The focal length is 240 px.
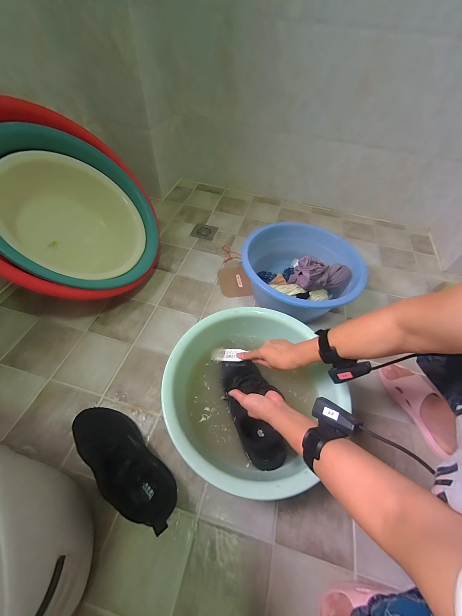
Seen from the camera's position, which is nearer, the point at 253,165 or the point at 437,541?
the point at 437,541

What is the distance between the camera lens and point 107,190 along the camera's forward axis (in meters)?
0.801

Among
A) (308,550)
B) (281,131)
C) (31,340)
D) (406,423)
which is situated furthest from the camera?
(281,131)

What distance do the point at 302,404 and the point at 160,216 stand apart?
38.11 inches

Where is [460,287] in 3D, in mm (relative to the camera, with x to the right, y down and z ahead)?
(264, -24, 272)

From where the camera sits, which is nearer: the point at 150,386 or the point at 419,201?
the point at 150,386

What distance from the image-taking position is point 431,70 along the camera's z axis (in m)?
0.760

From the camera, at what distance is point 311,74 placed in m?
0.910

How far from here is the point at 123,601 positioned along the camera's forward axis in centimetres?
40.3

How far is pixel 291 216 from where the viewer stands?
3.798 ft

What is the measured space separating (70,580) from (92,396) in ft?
1.045

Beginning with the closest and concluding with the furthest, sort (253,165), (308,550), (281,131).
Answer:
(308,550) < (281,131) < (253,165)

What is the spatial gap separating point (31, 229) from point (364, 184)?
4.297 ft

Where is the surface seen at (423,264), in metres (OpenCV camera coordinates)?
(0.814, -0.185, 1.007)

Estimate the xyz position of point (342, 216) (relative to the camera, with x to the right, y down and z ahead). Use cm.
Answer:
(56.1, -45.9, 119.7)

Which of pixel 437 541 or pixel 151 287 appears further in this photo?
pixel 151 287

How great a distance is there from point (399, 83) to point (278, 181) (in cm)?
53.7

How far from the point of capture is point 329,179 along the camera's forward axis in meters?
1.135

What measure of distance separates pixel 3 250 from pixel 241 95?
3.388 feet

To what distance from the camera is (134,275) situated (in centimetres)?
74.4

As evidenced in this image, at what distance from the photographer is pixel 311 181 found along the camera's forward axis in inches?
45.97

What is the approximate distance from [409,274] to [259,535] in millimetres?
1018

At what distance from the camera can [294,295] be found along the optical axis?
2.324 ft
